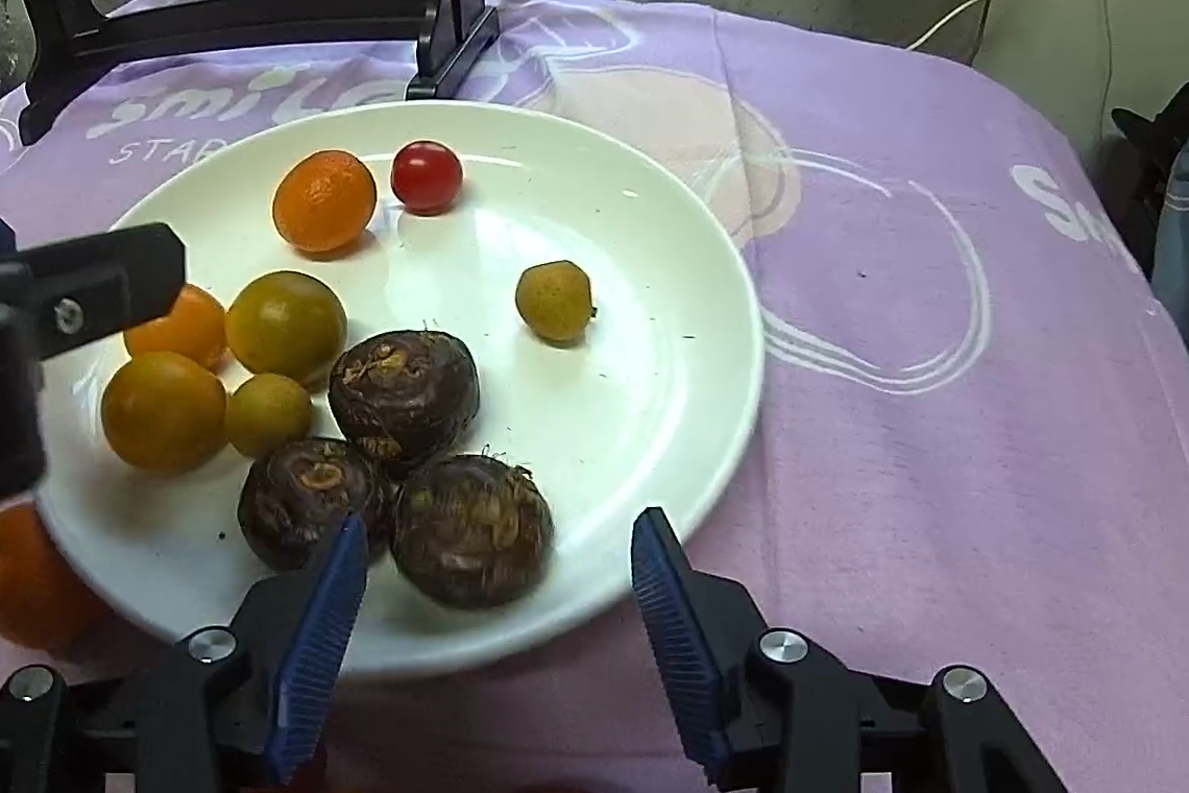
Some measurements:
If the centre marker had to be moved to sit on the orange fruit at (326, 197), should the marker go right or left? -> Left.
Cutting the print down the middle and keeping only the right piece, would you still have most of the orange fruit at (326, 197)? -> No.
